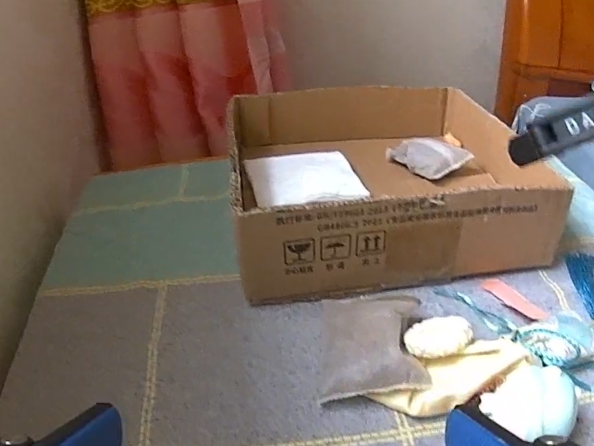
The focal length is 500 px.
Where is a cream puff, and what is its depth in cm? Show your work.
Pixel: (436, 337)
Edges: (403, 343), (474, 332)
Apparent size = sqrt((474 - 403)^2 + (343 - 332)^2) = 72 px
Real size: about 4.3 cm
Distance = focal length * real size / apparent size = 500 * 4.3 / 72 = 29.9 cm
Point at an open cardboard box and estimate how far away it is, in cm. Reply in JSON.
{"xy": [396, 247], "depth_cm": 33.5}
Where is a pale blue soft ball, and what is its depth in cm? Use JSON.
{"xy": [546, 400], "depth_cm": 22.6}
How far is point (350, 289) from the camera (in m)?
0.354
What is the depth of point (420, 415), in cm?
26.9
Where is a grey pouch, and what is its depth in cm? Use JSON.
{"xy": [369, 357], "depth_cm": 28.5}
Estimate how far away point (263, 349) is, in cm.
32.3
